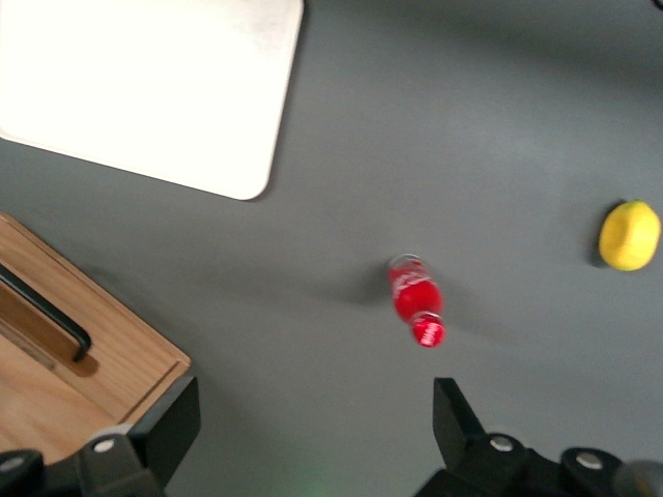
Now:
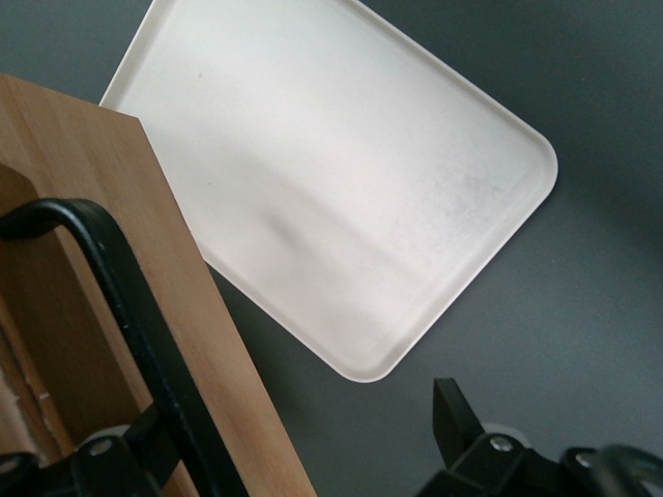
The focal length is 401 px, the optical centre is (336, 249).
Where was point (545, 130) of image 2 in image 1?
out of view
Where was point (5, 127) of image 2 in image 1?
out of view
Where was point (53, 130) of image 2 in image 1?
out of view
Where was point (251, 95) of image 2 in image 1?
[87, 33]
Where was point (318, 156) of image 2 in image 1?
[153, 56]
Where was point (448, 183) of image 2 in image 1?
[242, 35]
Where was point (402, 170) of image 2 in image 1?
[210, 39]
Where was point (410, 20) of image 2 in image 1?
out of view
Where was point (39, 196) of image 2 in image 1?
out of view
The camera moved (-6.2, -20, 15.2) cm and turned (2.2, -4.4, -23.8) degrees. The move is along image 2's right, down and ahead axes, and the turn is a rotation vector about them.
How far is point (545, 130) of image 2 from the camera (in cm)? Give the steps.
Same point in image 1: out of view, so can't triangulate
Depth ≈ 31.7 cm
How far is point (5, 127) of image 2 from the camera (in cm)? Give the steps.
Same point in image 1: out of view, so can't triangulate
Depth ≈ 14.5 cm
